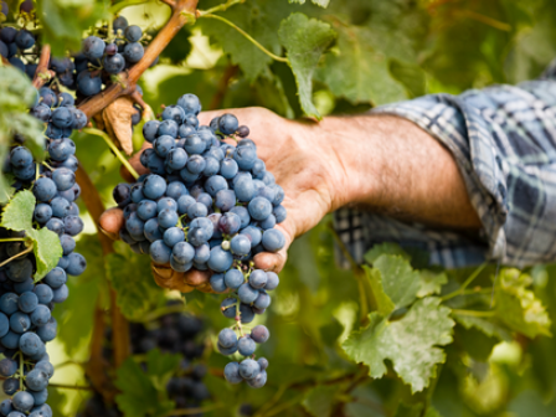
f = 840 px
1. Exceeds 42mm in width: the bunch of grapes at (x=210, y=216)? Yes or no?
yes
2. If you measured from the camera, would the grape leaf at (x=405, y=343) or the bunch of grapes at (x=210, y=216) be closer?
the bunch of grapes
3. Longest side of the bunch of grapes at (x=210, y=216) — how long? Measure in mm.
approximately 182mm
